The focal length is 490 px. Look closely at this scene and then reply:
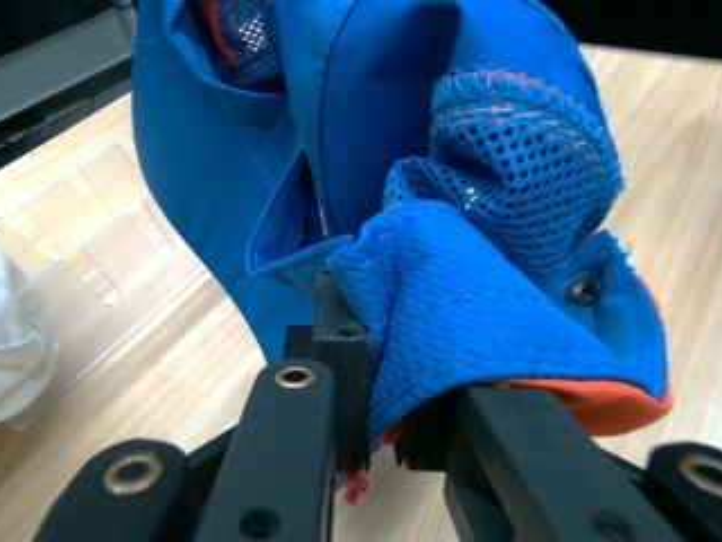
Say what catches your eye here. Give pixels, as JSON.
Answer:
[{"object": "mesh cap", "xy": [472, 281]}]

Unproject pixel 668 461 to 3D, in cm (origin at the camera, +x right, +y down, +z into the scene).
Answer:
(3.8, 2.3, 6.3)

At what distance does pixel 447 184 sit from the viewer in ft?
0.32

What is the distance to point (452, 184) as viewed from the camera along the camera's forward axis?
0.10 meters

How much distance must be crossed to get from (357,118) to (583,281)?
0.196 ft

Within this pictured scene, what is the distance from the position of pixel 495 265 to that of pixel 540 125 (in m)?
0.03

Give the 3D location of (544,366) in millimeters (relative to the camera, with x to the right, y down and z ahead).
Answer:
(26, 14, 73)

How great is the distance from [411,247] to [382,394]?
0.084ft

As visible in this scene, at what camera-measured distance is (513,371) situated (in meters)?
0.07

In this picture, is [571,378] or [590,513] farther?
[571,378]

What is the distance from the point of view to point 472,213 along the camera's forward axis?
3.73 inches

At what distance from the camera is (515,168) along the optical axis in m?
0.09

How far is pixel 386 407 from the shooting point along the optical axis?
0.257 feet

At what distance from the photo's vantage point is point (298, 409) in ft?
0.21

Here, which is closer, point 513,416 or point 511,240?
point 513,416

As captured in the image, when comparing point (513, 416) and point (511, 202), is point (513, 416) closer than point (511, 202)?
Yes

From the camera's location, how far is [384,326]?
3.34 inches
